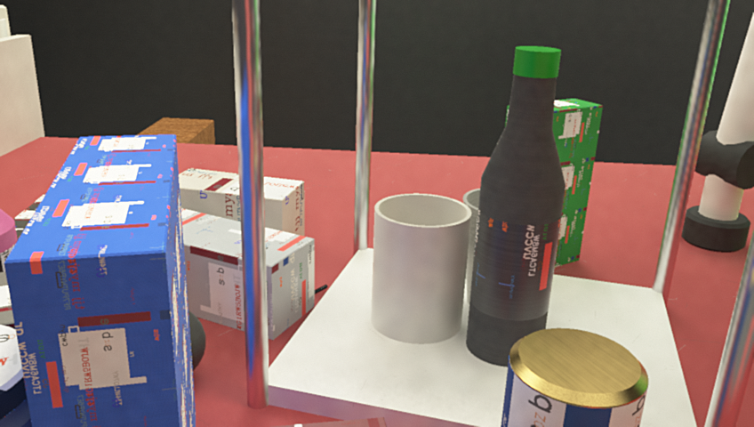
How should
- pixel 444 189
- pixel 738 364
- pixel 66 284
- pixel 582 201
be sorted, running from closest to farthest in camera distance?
pixel 66 284, pixel 738 364, pixel 582 201, pixel 444 189

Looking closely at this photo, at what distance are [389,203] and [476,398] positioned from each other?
0.571 feet

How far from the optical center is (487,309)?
504 mm

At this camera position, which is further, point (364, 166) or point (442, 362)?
point (364, 166)

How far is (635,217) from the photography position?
87.8 cm

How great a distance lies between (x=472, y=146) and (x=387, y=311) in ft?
9.071

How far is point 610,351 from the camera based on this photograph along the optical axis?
0.340 metres

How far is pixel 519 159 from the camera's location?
465 millimetres

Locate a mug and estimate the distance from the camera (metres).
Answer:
(419, 267), 0.516 metres

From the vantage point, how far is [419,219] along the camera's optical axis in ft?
1.904

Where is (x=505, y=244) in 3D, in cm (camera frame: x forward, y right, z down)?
(48.0, 9.1, 2.2)

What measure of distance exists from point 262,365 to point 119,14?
9.829 feet

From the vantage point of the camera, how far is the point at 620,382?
12.41 inches

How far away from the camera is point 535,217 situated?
0.471 metres

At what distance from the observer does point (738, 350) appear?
0.376 metres

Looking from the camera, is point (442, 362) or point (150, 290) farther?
point (442, 362)

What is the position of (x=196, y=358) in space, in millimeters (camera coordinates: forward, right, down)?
(495, -132, 106)

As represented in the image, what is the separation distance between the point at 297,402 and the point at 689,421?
268 millimetres
